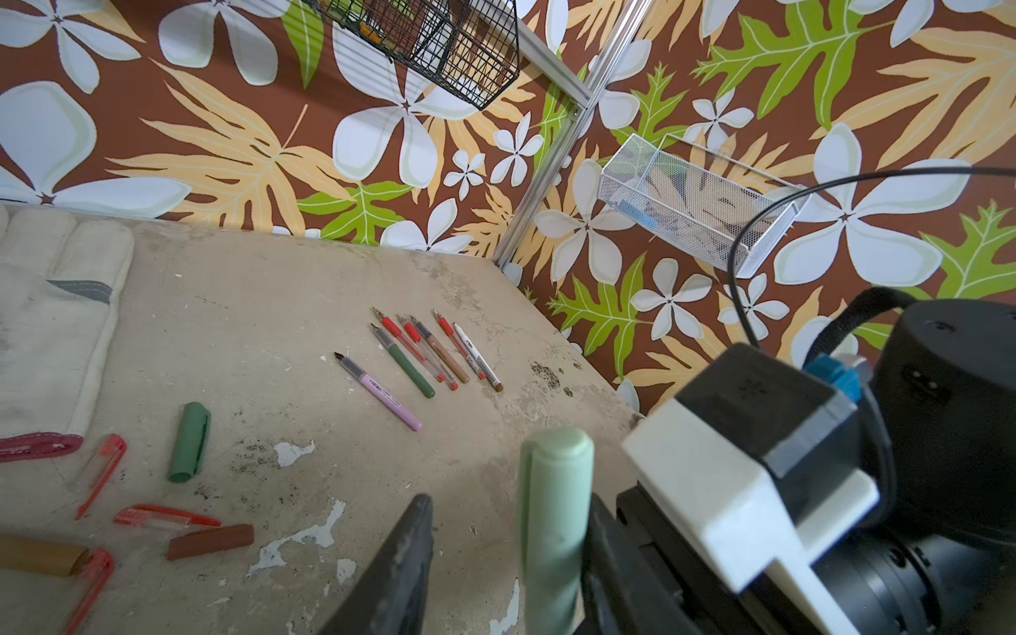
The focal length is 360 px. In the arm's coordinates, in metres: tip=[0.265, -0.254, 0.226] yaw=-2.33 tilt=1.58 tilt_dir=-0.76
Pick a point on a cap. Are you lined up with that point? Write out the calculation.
Cap: pixel (555, 484)
Where the gripper would land if lowered straight down: (506, 515)
Error right in the image ≈ -0.003 m
Error up in the image ≈ -0.010 m (as if seen from straight overhead; perspective puts the point's pixel above the landing spot)
Image right, in the arm's axes = (cos(yaw), sin(yaw)) = (cos(-2.33), sin(-2.33)) = (-0.688, -0.725)
Image up, in the arm's axes = (-sin(yaw), cos(yaw)) = (0.725, -0.688)
Move = error right × image right + error up × image up = -0.003 × (-0.688, -0.725) + (-0.010) × (0.725, -0.688) = (-0.005, 0.009) m
Target = tip + move = (0.265, -0.254) + (-0.005, 0.009) = (0.260, -0.245) m
Length of the move = √((-0.005)² + 0.009²) = 0.010 m
Lined up (within 0.02 m)? 0.010 < 0.02, so yes
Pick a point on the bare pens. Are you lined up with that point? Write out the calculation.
Bare pens: pixel (425, 350)
Where the gripper would land if lowered straight down: (506, 515)
Error right in the image ≈ -0.015 m
Error up in the image ≈ 0.343 m
Image right, in the arm's axes = (cos(yaw), sin(yaw)) = (cos(-2.33), sin(-2.33)) = (-0.688, -0.725)
Image up, in the arm's axes = (-sin(yaw), cos(yaw)) = (0.725, -0.688)
Move = error right × image right + error up × image up = -0.015 × (-0.688, -0.725) + 0.343 × (0.725, -0.688) = (0.259, -0.225) m
Target = tip + move = (0.265, -0.254) + (0.259, -0.225) = (0.524, -0.479) m
Length of the move = √(0.259² + (-0.225)²) = 0.343 m
Lined up (within 0.02 m)? 0.343 ≥ 0.02, so no
